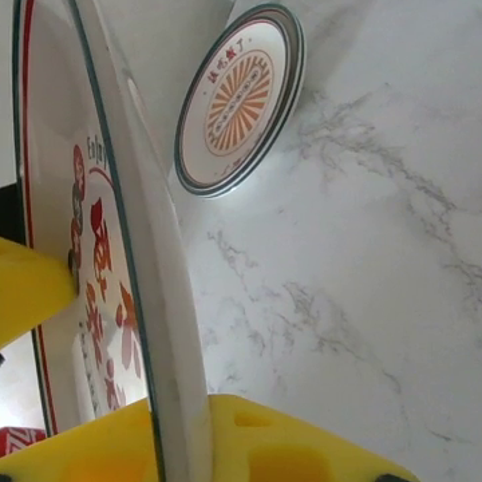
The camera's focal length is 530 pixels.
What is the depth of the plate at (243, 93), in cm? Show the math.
True size ~ 19.3 cm
Edges: (187, 190), (290, 13)
Size in the image = sqrt((290 - 187)**2 + (190 - 13)**2) = 205 px
Distance from the camera = focal length * true size / size in the image = 530 * 19.3 / 205 = 49.9 cm
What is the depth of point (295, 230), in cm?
42.7
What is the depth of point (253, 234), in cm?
47.3
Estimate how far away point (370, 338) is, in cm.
33.5
